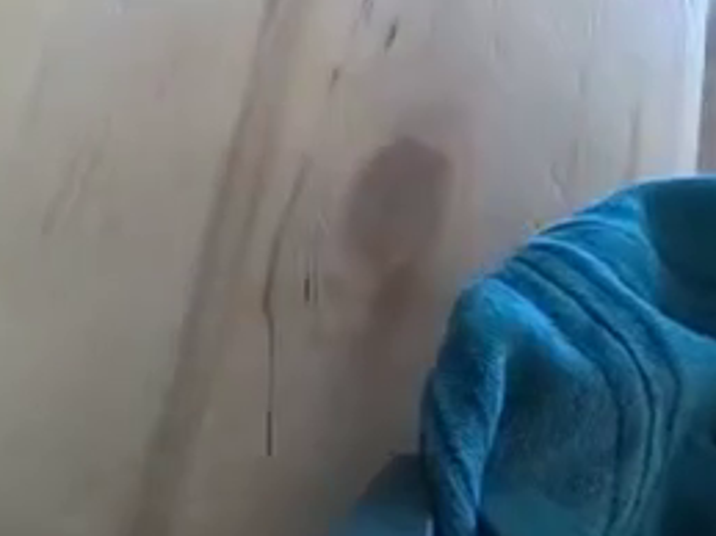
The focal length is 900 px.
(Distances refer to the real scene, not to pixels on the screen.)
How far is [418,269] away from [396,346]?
15mm

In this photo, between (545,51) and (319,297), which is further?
(545,51)

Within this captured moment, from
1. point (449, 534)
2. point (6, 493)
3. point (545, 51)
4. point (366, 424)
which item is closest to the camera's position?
point (449, 534)

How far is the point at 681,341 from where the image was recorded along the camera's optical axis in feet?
0.46

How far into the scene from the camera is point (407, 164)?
155mm

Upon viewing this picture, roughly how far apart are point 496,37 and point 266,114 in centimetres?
5.4

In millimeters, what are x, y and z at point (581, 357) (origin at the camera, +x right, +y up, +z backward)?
(33, -13, -130)

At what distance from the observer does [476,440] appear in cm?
10.6

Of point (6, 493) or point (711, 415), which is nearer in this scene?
point (6, 493)

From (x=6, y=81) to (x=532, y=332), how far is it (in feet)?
0.27

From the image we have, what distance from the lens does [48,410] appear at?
0.12 meters

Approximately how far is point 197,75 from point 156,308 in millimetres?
39

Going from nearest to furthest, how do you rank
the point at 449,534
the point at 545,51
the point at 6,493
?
1. the point at 449,534
2. the point at 6,493
3. the point at 545,51

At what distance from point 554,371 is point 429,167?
47 mm

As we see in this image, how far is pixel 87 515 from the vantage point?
114 mm

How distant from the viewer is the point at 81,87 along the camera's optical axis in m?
0.13

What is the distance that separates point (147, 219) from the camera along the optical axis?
131 mm

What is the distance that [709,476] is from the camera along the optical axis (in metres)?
0.14

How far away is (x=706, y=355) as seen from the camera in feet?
0.47

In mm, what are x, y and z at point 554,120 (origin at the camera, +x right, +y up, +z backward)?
(38, 28, -175)

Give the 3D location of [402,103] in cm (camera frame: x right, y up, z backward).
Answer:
(0.8, 2.8, -15.9)

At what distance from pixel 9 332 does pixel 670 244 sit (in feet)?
0.35
